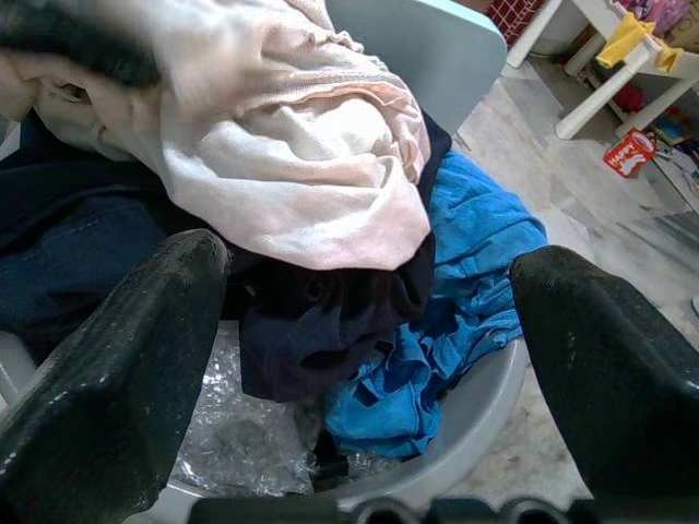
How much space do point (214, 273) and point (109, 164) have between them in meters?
0.141

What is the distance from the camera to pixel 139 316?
0.066m

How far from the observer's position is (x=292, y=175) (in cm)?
17.5

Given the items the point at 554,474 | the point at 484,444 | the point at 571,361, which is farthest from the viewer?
the point at 554,474

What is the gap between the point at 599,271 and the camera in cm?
8.1

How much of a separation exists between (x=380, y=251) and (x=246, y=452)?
0.112 m

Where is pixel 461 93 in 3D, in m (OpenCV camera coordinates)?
(0.112, -0.160, 0.436)

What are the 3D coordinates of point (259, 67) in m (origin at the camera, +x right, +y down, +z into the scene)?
(-0.035, -0.076, 0.180)

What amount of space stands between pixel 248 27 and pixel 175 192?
0.070 meters

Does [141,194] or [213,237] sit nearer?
[213,237]

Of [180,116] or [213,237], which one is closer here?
[213,237]

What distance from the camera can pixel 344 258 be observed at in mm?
177

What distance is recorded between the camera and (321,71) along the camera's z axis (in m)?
0.193

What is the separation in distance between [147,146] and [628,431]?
0.190 meters

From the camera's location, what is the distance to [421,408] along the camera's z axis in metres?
0.260

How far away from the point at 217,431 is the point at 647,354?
185mm

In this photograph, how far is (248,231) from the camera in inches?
6.70

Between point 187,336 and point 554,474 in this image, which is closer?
point 187,336

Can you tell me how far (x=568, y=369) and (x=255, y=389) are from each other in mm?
136

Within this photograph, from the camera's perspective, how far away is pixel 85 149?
21.2 centimetres

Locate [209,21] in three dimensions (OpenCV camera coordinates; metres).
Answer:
(-0.051, -0.088, 0.166)

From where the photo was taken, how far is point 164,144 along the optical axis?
0.594 feet

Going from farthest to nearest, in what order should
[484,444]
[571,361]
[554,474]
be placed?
[554,474] → [484,444] → [571,361]
